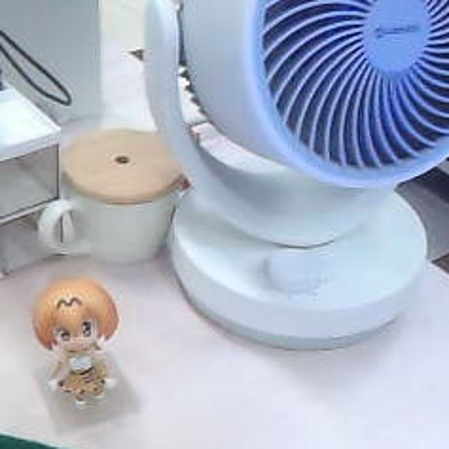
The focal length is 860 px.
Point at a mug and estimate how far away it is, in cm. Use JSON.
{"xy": [110, 218], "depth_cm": 69.0}
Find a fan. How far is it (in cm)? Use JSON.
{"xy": [347, 19], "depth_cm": 51.4}
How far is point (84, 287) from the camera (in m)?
0.568
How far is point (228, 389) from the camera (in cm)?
63.7
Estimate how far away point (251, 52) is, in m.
0.505
